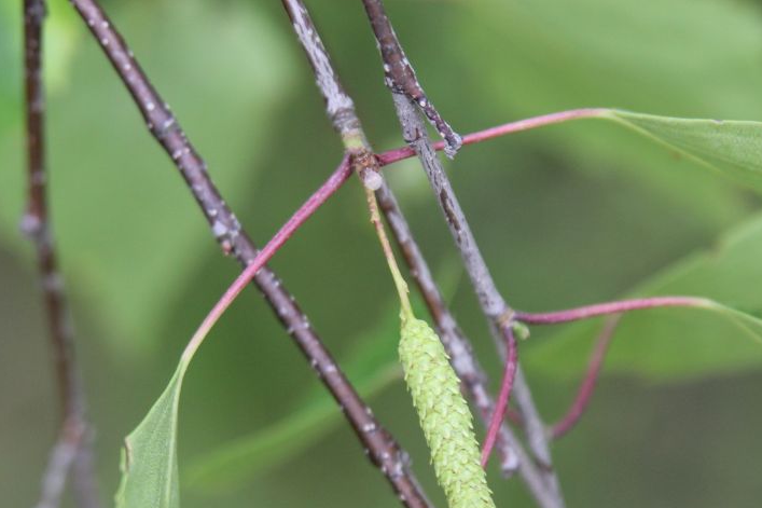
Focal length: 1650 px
distance camera the red stem at x=496, y=131
[cm] Number only.
Answer:
16.0
